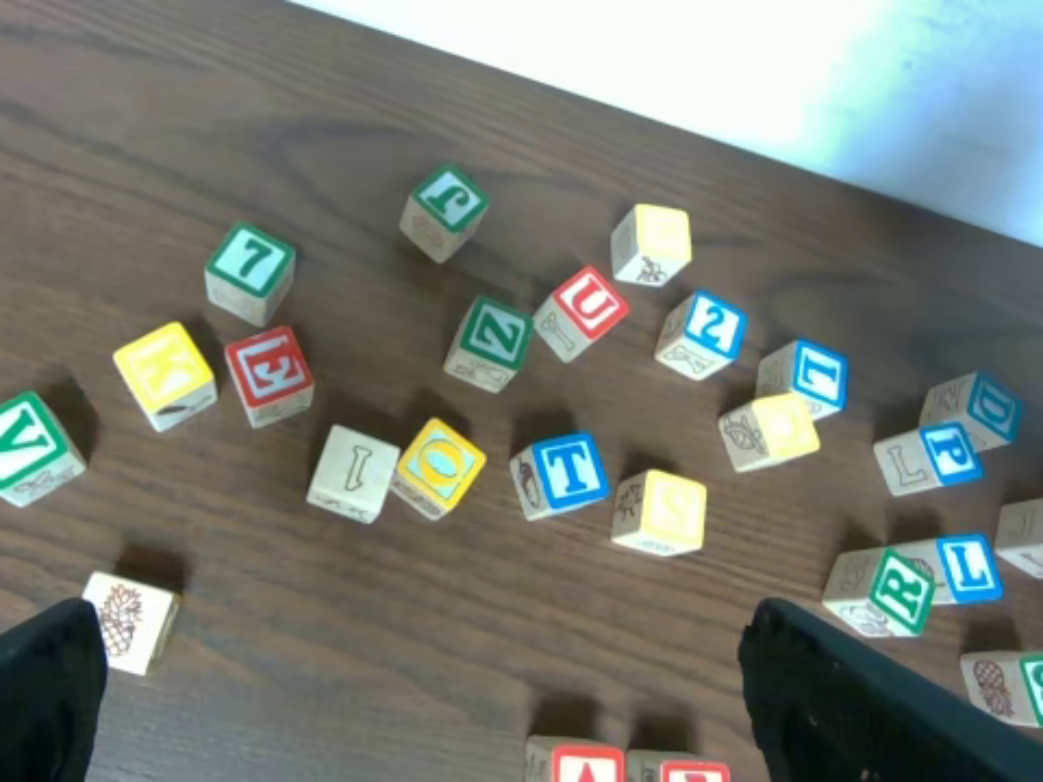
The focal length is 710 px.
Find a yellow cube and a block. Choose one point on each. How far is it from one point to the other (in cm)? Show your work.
Yellow cube: at (440, 465), depth ≈ 29.6 cm
Block: at (18, 446), depth ≈ 26.4 cm
Gap across the image ≈ 16.0 cm
Depth gap = 29.6 - 26.4 = 3.2 cm
Total distance = √(gap across the image² + depth gap²) = √(16.0² + 3.2²) = 16.3 cm
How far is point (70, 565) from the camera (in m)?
0.282
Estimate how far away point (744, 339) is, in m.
0.388
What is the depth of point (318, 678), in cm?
28.7
